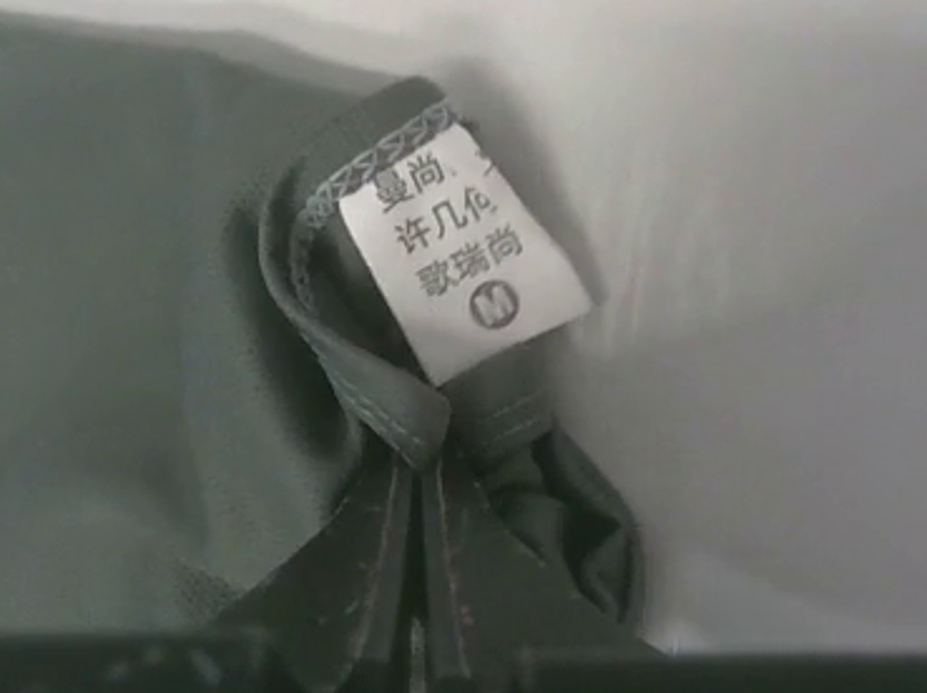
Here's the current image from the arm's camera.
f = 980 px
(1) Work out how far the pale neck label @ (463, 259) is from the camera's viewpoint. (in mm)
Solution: 138 mm
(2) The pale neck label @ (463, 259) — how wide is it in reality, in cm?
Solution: 2.4 cm
